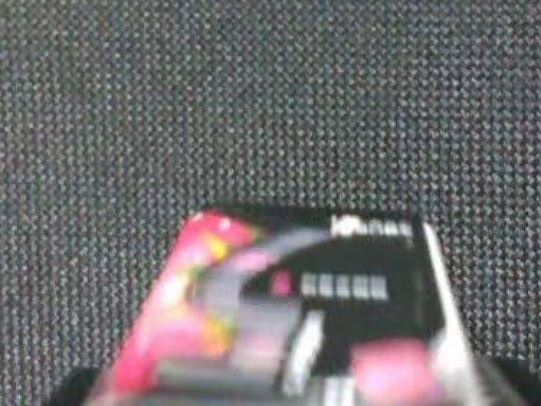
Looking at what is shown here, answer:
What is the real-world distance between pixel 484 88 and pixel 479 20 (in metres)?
0.012

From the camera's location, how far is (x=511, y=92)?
0.508ft

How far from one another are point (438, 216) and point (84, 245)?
0.065 m

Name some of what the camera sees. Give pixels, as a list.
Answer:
- carton (294, 300)

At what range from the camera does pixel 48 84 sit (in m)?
0.159

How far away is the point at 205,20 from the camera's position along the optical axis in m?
0.157

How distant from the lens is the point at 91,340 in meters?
0.162

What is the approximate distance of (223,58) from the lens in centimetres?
15.8

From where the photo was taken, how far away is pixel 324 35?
15.6 cm

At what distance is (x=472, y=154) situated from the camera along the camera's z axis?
0.156 meters

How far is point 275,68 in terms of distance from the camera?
15.7 centimetres

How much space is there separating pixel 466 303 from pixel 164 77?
0.223 feet

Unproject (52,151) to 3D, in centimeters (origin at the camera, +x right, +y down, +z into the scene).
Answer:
(-4.0, -0.9, 16.0)

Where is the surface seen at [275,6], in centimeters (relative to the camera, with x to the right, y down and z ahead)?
(0.1, -3.5, 15.6)

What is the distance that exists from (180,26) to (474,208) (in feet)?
0.203
